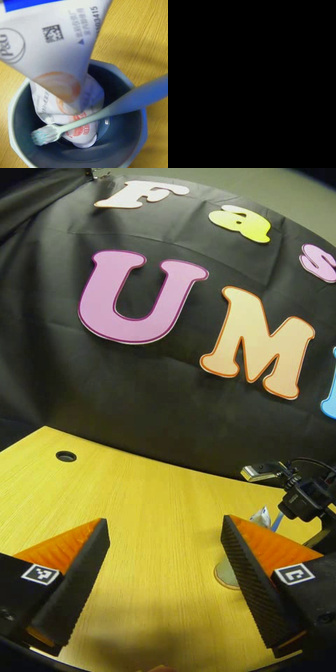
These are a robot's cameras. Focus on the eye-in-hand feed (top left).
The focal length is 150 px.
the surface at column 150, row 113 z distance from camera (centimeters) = 17.9
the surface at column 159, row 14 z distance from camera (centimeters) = 22.8
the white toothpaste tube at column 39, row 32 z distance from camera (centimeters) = 3.9
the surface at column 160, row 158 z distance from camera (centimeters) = 16.1
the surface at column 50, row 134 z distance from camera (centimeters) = 8.4
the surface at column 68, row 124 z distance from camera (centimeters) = 8.3
